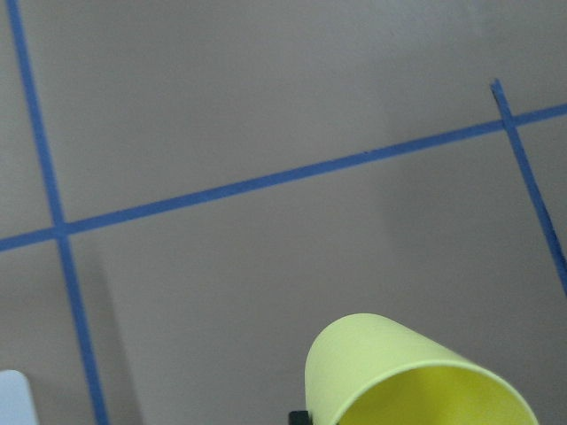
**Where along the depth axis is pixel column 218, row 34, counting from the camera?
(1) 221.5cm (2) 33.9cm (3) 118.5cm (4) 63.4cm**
(2) 33.9cm

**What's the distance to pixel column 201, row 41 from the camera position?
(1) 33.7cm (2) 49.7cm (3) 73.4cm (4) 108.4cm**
(1) 33.7cm

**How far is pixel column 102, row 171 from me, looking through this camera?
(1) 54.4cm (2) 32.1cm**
(2) 32.1cm

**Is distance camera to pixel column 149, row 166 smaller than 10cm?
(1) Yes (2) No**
(2) No

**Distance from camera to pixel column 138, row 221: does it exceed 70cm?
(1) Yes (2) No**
(2) No

